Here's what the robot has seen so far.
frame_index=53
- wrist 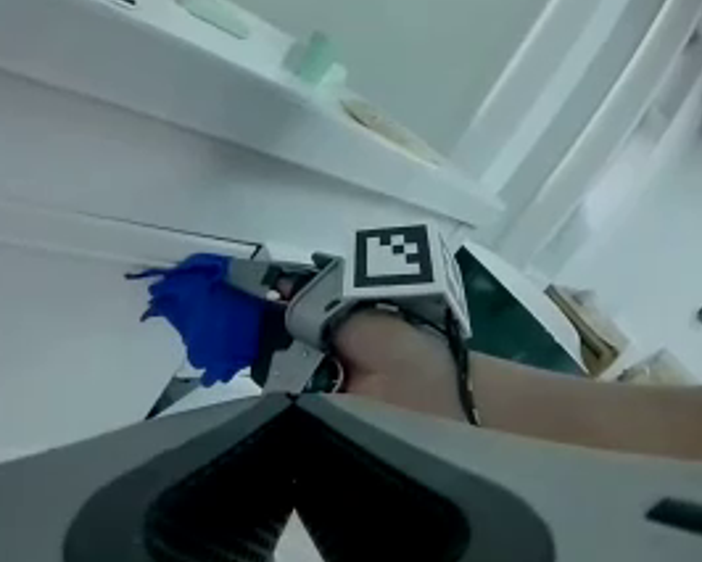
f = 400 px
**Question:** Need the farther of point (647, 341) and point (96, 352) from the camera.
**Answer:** Probably point (647, 341).

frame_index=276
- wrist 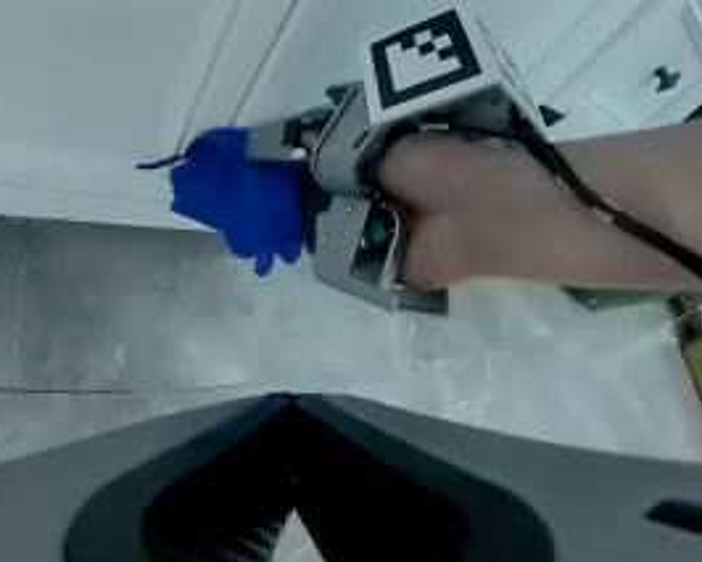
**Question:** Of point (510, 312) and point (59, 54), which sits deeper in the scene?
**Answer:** Point (510, 312) is deeper.

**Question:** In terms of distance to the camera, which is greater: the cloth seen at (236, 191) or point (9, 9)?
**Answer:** The cloth seen at (236, 191) is farther.

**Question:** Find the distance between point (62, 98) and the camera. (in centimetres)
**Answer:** Around 22 centimetres.

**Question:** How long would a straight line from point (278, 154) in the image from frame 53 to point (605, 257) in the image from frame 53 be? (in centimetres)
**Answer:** About 331 centimetres.

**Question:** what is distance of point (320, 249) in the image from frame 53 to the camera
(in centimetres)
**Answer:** Depth: 43 centimetres.

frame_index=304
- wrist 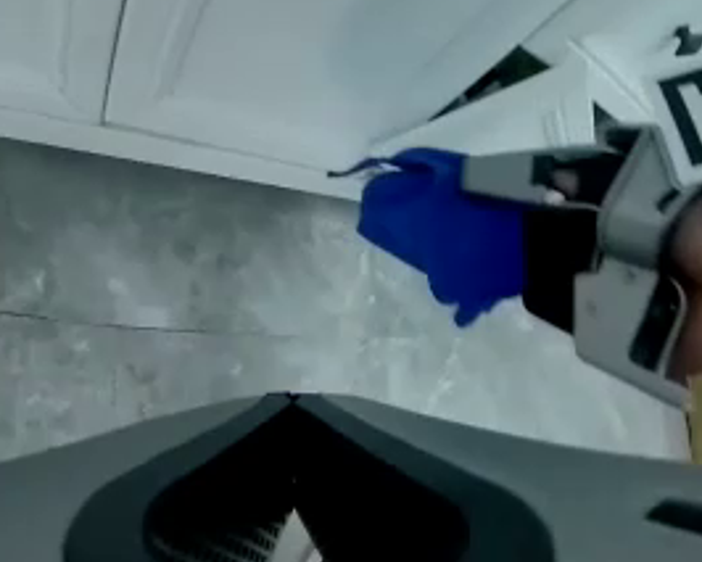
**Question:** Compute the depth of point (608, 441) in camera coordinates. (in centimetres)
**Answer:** That's 107 centimetres.

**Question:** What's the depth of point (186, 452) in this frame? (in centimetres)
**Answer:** Roughly 8 centimetres.

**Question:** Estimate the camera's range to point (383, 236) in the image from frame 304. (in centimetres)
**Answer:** It's roughly 30 centimetres from the lens.

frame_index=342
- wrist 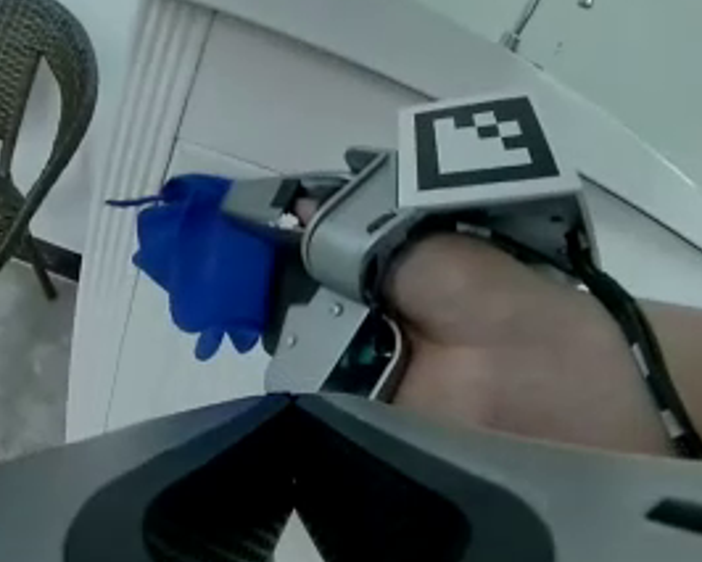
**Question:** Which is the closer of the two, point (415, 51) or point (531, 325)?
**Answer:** Looks like point (531, 325).

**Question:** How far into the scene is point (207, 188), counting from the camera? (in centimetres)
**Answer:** I'd say 23 centimetres.

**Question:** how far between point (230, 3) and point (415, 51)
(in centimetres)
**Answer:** Best guess: 11 centimetres.

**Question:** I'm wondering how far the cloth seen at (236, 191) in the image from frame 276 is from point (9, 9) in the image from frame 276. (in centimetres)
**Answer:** Looks like 19 centimetres.

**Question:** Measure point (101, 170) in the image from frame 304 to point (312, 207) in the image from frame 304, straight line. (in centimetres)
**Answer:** ~36 centimetres

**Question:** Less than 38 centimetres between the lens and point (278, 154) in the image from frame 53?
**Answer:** yep

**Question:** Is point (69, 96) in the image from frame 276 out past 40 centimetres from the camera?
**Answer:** nope

